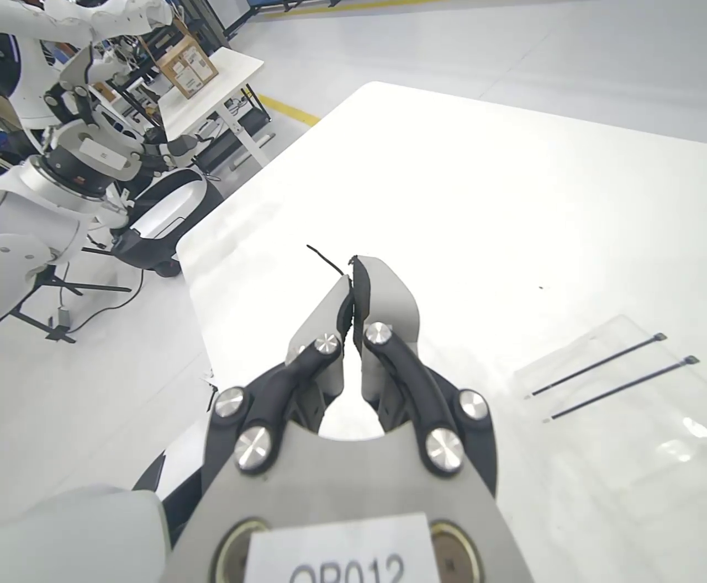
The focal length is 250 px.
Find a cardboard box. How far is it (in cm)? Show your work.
Position in the image: (184, 63)
Edges: (163, 73), (198, 45)
Size in pixels = √((198 − 163)² + (73 − 45)²) = 45 px
Real size ≈ 22.7 cm
Distance = focal length × real size ÷ size in pixels = 250 × 22.7 ÷ 45 = 126.1 cm
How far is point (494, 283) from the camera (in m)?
0.27
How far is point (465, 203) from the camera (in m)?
0.32
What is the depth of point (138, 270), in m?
1.91
